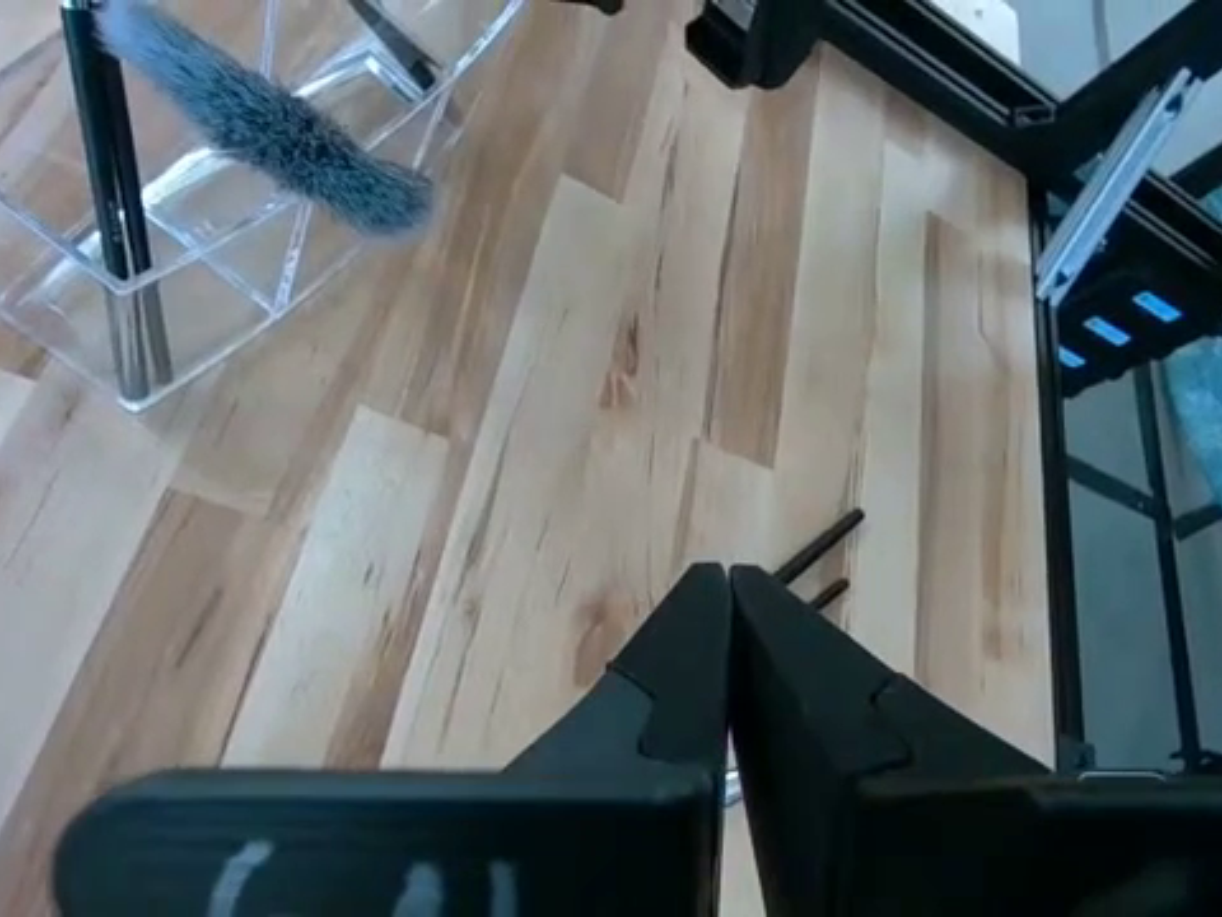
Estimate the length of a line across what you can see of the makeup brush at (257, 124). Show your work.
Real size ≈ 1.8 cm
Edge pixels: (236, 158), (281, 87)
Size in the image = √((281 − 236)² + (158 − 87)²) = 84 px
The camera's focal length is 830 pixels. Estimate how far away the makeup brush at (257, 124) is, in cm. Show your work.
Depth = focal length × real size ÷ size in the image = 830 × 1.8 ÷ 84 = 17.8 cm
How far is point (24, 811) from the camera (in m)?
0.21
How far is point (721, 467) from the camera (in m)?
0.36
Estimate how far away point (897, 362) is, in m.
0.44
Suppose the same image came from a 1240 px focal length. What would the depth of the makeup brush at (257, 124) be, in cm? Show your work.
Depth = focal length × real size ÷ size in the image = 1240 × 1.8 ÷ 84 = 26.6 cm
